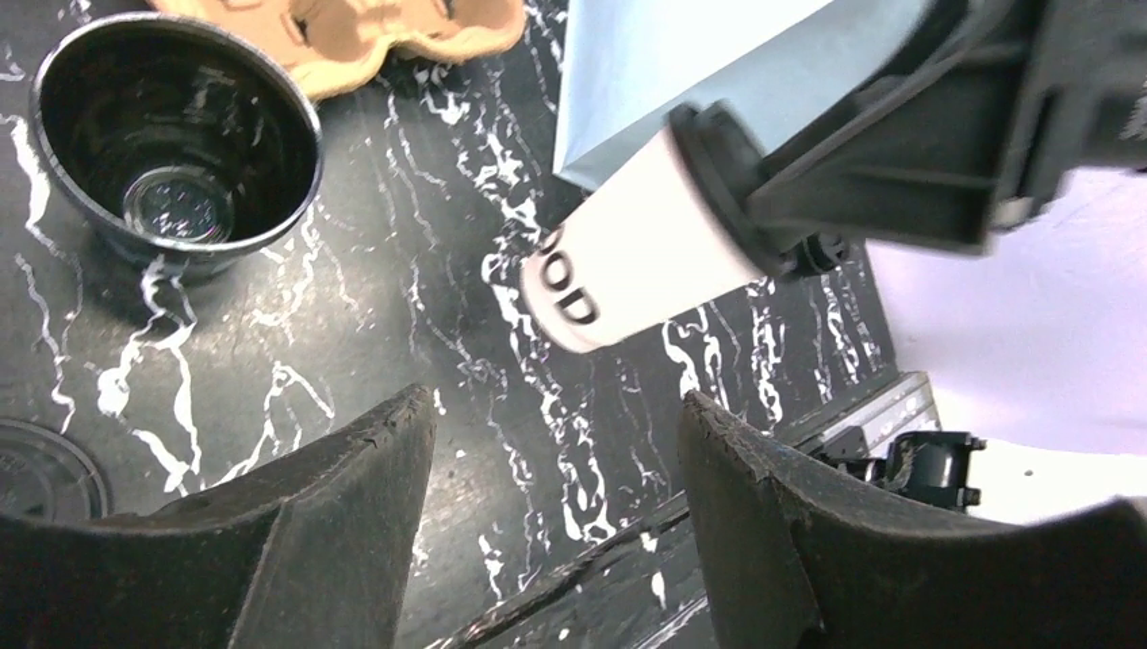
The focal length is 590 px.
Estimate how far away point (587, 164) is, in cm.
42.8
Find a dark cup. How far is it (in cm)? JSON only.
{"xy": [180, 141], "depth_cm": 26.9}
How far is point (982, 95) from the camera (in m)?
0.185
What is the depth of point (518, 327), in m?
0.402
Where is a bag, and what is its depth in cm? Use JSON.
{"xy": [770, 54], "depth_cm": 30.1}
